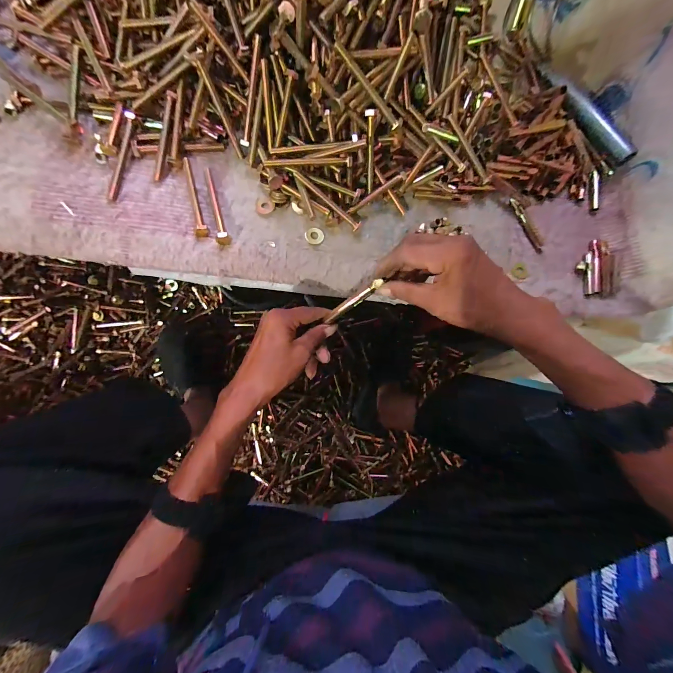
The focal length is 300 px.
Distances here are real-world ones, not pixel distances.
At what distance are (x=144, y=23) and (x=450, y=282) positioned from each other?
44.1cm

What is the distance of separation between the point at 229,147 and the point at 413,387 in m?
0.625

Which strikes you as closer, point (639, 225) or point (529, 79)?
point (639, 225)

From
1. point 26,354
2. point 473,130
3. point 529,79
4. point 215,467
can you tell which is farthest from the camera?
point 26,354

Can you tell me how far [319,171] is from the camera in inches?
15.59

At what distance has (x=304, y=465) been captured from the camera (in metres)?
0.685

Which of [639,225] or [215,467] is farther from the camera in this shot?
[639,225]

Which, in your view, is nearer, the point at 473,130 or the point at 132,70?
the point at 132,70

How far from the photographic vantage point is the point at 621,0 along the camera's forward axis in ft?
1.522

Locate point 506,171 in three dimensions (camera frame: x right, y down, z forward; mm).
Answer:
(251, -243, 438)

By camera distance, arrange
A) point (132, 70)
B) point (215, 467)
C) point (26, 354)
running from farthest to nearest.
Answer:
point (26, 354) → point (132, 70) → point (215, 467)

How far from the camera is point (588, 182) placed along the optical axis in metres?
0.464

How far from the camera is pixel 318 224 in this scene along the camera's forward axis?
39.1cm

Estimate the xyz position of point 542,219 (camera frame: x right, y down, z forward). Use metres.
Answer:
(0.316, -0.180, 0.455)

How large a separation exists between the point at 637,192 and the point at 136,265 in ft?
2.239

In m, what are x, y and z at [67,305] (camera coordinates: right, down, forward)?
(-0.592, -0.067, 0.652)

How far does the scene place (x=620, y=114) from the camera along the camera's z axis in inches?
17.75

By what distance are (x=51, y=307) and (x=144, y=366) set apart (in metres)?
0.215

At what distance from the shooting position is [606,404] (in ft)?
0.808

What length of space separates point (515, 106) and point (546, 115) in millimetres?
54

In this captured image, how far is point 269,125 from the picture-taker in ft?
1.197

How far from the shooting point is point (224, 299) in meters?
0.745

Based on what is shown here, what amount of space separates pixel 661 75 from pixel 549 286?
0.307 meters
